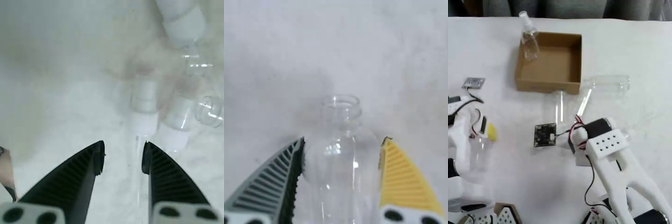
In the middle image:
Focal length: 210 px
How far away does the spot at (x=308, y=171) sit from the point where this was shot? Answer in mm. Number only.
121
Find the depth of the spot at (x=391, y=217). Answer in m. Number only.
0.076
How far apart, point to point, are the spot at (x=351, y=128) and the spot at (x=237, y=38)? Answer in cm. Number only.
7.6
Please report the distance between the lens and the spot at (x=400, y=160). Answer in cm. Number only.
11.0
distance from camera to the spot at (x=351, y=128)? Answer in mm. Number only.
120
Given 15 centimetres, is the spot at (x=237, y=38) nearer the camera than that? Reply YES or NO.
YES
